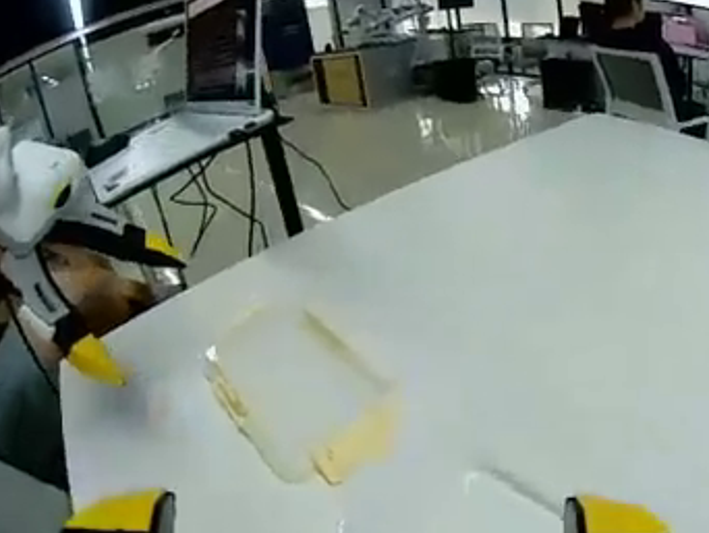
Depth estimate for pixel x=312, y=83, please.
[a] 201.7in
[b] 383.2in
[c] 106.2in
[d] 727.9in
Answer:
[a]
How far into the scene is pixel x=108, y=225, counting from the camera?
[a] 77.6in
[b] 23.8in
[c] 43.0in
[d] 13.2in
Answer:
[d]
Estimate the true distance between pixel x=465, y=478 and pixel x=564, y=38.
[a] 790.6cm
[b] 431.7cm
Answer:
[b]
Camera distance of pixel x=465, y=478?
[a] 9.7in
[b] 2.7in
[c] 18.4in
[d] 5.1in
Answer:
[a]
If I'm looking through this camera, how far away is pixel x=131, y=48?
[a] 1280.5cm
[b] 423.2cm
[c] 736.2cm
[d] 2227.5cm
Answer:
[b]
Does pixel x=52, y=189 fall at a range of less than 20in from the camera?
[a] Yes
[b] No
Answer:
[a]
